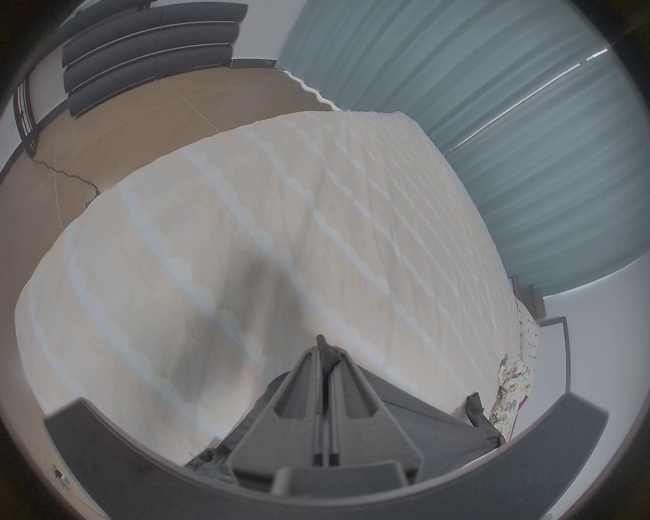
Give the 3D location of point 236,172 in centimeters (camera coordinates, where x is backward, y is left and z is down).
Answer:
(-16.2, 9.2, -9.2)

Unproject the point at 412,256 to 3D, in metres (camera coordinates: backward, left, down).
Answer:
(-0.276, -0.149, -0.007)

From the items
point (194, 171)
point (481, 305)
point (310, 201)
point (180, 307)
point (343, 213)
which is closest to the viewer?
point (180, 307)

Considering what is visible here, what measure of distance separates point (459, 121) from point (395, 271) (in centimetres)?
132.2

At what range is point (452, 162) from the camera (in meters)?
0.972

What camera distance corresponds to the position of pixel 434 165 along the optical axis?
0.579m

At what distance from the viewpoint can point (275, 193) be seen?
181 millimetres

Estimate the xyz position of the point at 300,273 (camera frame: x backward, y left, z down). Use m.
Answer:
(-0.171, 0.023, 0.013)

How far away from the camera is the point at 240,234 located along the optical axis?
0.496ft

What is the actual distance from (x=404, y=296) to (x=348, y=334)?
4.37 inches

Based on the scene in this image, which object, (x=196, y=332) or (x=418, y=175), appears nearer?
(x=196, y=332)

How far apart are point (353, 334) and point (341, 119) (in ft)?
1.339

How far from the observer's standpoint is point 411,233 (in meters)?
0.297

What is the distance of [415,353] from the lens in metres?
0.216

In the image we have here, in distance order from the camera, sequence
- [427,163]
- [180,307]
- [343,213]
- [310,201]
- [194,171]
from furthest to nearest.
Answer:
[427,163] > [343,213] > [310,201] > [194,171] > [180,307]

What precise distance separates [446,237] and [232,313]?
0.467m

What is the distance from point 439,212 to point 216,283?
0.504 metres

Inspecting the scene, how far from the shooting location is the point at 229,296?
133mm

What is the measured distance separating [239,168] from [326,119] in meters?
0.233

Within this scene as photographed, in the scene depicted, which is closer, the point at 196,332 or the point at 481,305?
the point at 196,332

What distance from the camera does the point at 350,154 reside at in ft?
0.922

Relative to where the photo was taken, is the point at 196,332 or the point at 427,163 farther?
the point at 427,163

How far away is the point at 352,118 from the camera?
34.6 centimetres
